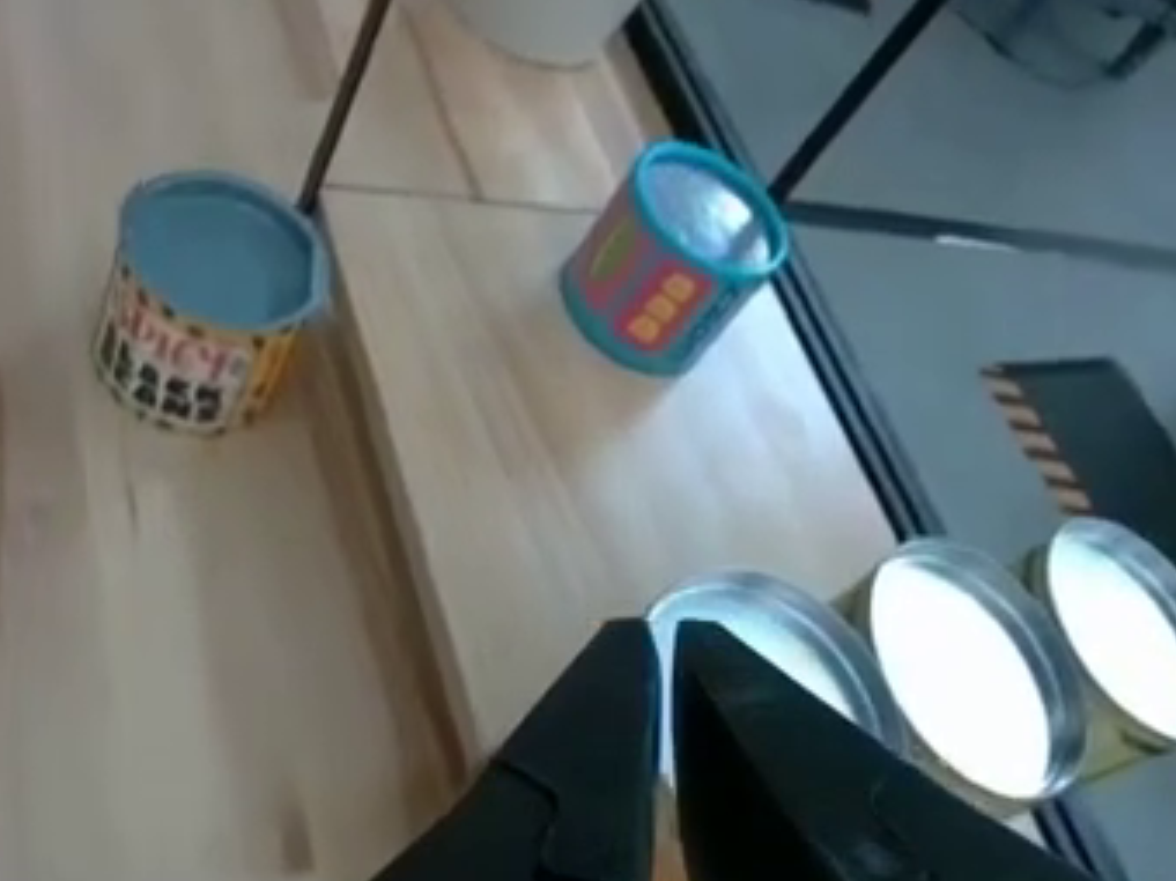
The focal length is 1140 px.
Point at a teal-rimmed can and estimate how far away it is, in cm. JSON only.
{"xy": [681, 251], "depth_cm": 37.7}
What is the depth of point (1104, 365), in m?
2.42
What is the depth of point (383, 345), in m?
0.37
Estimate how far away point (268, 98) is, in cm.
47.4
